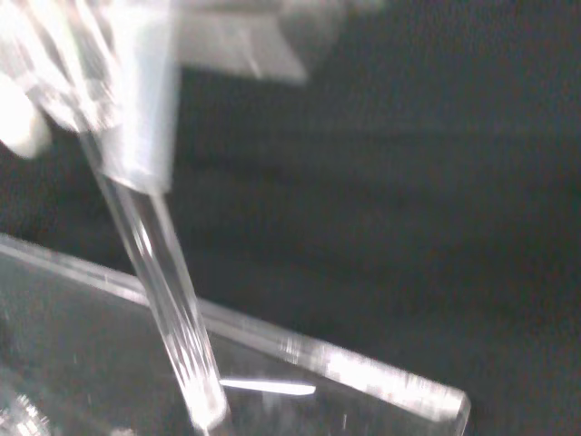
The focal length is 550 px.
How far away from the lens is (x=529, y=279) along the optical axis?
0.296 metres

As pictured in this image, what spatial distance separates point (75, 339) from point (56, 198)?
0.139 metres

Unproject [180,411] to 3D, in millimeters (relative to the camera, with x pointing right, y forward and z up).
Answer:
(-52, 257, -89)

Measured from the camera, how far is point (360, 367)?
0.263 m

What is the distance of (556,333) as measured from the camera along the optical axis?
268 mm

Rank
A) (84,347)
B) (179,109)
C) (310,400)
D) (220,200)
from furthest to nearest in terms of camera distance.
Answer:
(179,109) → (220,200) → (84,347) → (310,400)

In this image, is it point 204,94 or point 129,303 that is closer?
point 129,303

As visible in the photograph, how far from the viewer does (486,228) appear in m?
0.329

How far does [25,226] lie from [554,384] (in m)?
0.330

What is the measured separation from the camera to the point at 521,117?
416 mm

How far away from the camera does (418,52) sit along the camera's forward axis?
20.33 inches

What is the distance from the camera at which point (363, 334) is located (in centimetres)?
27.8

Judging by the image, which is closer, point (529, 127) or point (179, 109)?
point (529, 127)

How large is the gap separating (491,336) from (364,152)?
0.577 feet

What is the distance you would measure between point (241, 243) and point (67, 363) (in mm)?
115

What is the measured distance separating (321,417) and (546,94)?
0.323m

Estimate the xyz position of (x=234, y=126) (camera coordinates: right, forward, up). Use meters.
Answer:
(-0.048, 0.454, 0.076)

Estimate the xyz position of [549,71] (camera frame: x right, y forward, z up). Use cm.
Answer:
(21.3, 46.4, 12.3)

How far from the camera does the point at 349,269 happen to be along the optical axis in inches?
12.39

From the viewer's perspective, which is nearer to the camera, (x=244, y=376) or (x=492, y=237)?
(x=244, y=376)

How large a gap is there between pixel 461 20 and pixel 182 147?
28.9 centimetres

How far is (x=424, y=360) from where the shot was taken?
263 millimetres

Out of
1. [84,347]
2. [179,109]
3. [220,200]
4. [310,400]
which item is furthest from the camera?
[179,109]
